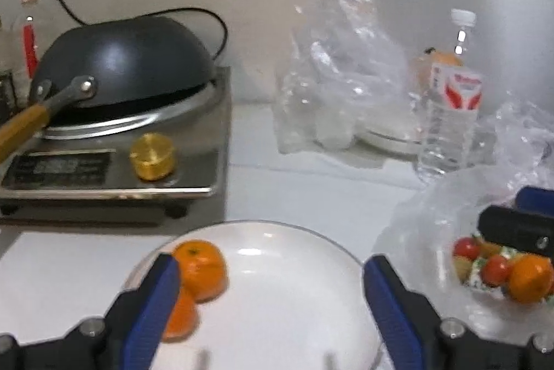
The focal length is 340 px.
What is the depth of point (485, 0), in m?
0.571
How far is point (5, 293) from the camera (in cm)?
21.7
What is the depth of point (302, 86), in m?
0.422
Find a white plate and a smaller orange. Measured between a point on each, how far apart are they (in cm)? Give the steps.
White plate: at (288, 343), depth ~ 20.3 cm
Smaller orange: at (200, 259), depth ~ 22.2 cm
Offset across the image ~ 8.1 cm
Depth offset = 22.2 - 20.3 = 1.9 cm
Straight-line distance = sqrt(offset across the image**2 + depth offset**2) = sqrt(8.1**2 + 1.9**2) = 8.3 cm
